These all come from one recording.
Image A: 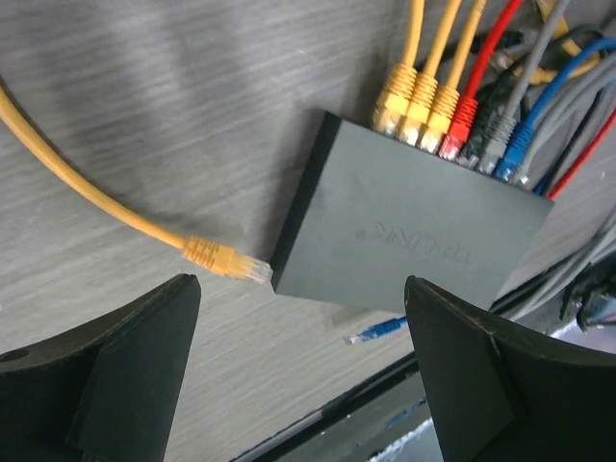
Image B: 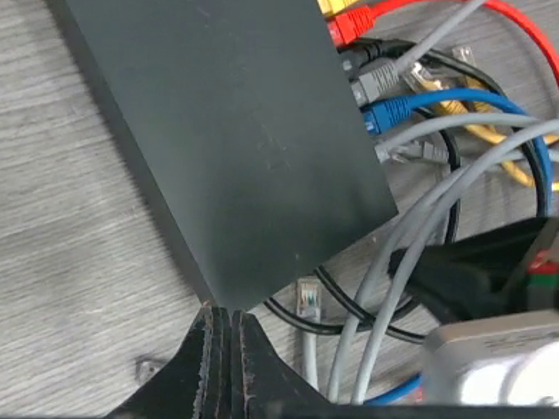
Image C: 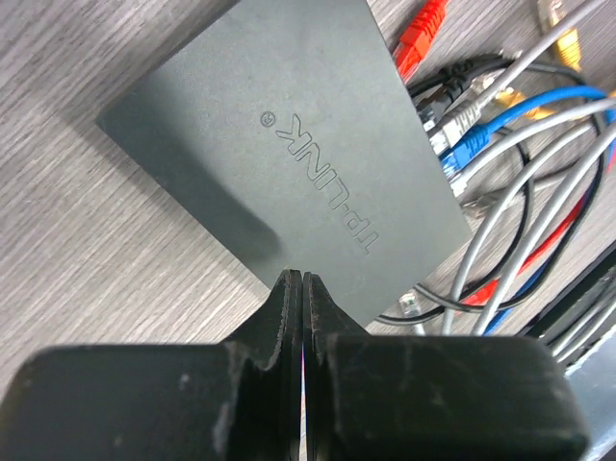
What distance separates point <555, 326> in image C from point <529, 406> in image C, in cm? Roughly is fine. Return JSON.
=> {"value_cm": 43}
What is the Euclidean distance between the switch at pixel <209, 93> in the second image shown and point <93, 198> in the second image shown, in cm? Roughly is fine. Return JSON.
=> {"value_cm": 6}
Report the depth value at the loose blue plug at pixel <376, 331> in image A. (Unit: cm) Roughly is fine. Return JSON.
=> {"value_cm": 28}
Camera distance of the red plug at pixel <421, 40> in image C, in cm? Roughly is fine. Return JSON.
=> {"value_cm": 17}
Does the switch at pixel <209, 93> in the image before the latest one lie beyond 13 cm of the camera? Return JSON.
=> {"value": true}
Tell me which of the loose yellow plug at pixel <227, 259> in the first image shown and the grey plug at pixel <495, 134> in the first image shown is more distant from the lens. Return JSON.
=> {"value": "grey plug"}
